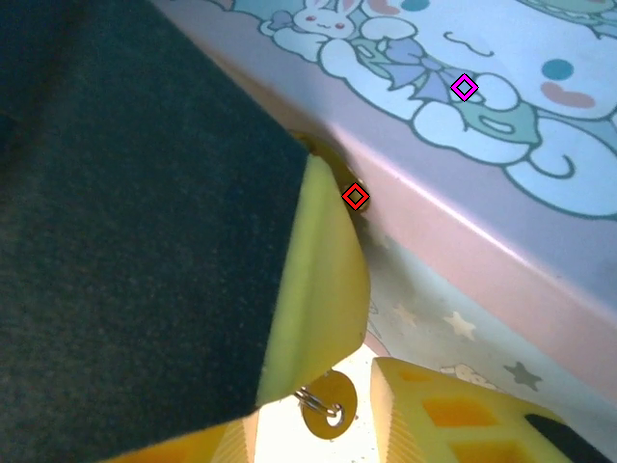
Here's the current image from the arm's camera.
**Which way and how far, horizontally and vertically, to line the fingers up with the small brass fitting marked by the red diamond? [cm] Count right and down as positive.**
+0.8, -4.6

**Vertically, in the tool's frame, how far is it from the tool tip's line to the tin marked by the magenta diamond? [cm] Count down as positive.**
-6.6

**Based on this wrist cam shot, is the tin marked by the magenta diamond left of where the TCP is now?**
Nope.

